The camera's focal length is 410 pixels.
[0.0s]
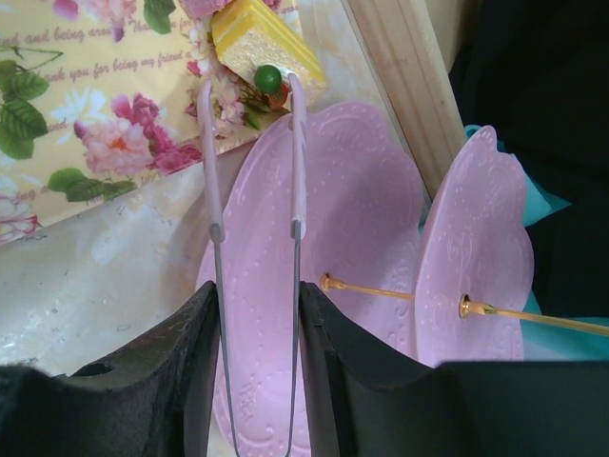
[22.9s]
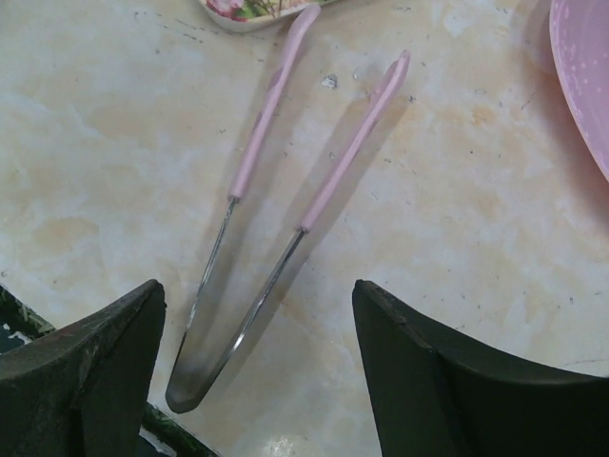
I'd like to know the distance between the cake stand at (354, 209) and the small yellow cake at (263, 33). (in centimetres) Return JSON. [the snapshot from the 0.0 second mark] {"estimate_cm": 17.1}
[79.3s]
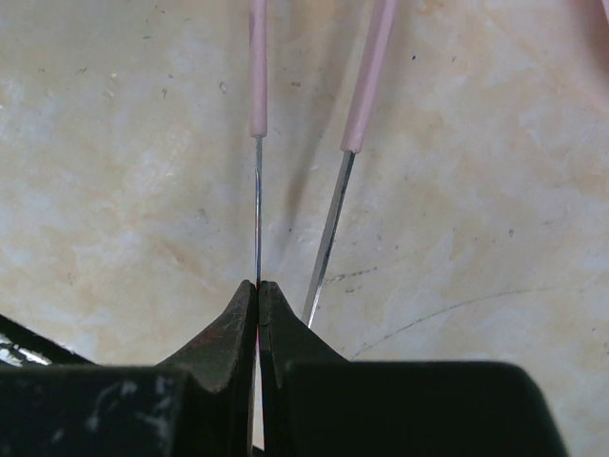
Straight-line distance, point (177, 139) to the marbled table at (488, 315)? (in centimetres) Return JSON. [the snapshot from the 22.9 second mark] {"estimate_cm": 16.8}
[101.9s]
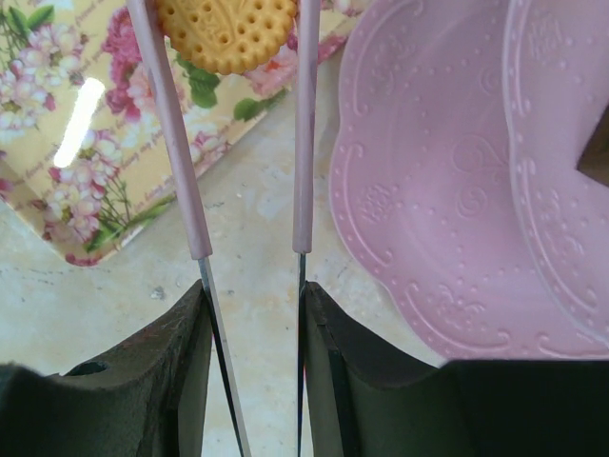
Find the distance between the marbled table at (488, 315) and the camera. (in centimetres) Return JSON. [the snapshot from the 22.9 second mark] {"estimate_cm": 20.4}
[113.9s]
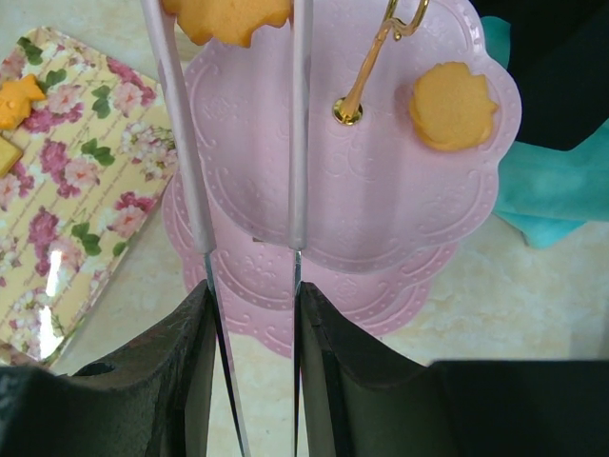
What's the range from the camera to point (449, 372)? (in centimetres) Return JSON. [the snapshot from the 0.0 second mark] {"estimate_cm": 3.8}
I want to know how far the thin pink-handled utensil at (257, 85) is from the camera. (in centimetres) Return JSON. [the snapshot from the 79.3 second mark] {"estimate_cm": 15.9}
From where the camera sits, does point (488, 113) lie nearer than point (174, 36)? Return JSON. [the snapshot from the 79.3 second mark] {"estimate": false}
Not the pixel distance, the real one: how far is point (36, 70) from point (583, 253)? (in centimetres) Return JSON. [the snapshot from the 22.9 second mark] {"estimate_cm": 28.1}
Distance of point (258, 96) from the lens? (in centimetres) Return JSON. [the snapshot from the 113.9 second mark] {"estimate_cm": 19.4}
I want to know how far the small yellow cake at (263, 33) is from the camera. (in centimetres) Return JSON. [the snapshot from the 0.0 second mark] {"estimate_cm": 19.7}
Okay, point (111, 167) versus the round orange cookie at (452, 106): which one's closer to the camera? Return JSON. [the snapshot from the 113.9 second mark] {"estimate": "round orange cookie at (452, 106)"}
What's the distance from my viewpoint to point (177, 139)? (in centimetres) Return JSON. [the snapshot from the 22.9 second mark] {"estimate_cm": 18.0}
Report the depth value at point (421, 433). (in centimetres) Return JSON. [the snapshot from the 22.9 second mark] {"estimate_cm": 8.7}
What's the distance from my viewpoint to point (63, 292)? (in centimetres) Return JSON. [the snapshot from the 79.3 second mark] {"estimate_cm": 16.7}
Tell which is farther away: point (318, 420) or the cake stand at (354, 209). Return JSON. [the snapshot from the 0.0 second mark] {"estimate": "cake stand at (354, 209)"}
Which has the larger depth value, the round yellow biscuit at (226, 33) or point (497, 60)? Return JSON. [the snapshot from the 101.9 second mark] {"estimate": "point (497, 60)"}
